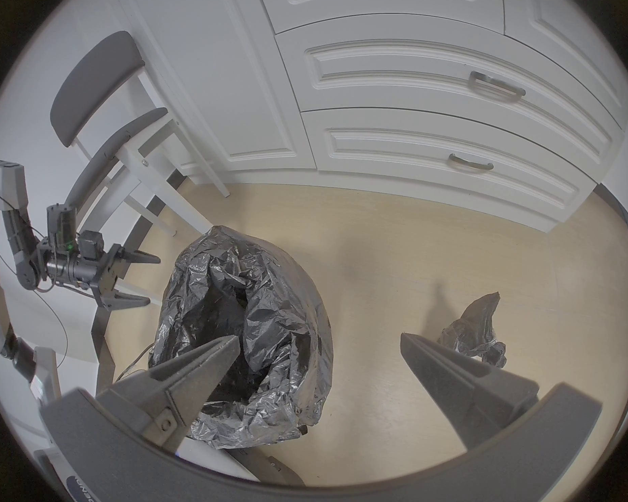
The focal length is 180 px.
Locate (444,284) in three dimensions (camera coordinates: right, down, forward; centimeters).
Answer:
(30.3, 7.7, 34.8)

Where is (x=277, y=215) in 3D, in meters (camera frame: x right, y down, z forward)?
(-0.120, -0.119, 0.572)

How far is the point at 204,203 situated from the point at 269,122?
0.54m

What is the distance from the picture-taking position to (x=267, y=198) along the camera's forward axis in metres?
0.62

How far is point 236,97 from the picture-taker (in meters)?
0.34

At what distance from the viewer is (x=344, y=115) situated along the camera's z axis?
1.059 feet

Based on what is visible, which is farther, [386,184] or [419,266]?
[386,184]

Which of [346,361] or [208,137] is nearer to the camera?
[346,361]

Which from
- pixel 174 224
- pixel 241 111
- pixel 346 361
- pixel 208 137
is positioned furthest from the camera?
pixel 174 224

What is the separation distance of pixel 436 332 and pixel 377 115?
0.47 m

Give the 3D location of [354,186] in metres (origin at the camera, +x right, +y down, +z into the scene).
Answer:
(0.127, -0.202, 0.520)

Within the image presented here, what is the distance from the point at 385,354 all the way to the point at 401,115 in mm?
491

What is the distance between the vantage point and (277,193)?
24.50 inches

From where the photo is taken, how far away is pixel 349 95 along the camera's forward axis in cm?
27.8

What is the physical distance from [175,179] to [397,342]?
1.38m

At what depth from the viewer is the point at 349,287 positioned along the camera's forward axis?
40.6 centimetres

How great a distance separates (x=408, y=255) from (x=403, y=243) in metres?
0.04

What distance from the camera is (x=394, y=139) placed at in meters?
0.33

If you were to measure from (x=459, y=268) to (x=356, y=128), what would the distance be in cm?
41.3

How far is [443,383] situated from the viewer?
0.05m

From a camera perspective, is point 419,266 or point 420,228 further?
point 420,228

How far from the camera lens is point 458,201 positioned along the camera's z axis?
1.327ft

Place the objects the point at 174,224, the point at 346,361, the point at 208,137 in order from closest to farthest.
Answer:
the point at 346,361
the point at 208,137
the point at 174,224
